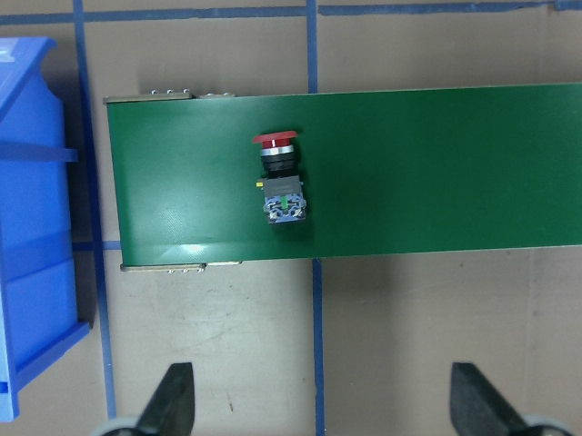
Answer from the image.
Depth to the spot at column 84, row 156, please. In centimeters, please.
44.8 cm

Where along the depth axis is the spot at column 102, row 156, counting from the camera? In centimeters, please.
44.8 cm

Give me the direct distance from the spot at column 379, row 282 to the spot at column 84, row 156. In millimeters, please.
347 mm

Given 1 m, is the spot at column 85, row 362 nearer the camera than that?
Yes

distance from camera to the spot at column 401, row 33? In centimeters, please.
43.7 cm

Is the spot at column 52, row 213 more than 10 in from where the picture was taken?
Yes

